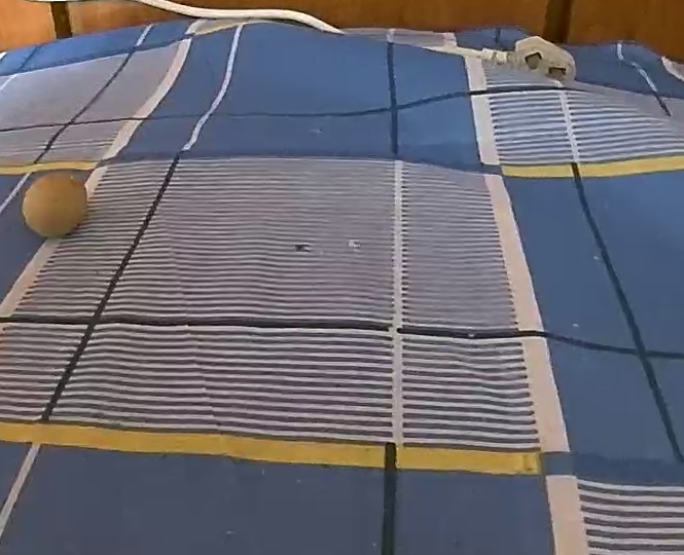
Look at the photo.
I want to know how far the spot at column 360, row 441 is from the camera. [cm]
15.0 centimeters.
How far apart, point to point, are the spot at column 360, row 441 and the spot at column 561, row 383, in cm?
5.9 centimeters.
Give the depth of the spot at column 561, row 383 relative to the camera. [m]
0.165 meters.
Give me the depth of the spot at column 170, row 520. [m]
0.131 meters.
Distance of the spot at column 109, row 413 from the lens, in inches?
6.2 inches.
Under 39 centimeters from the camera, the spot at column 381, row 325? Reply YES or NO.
YES.
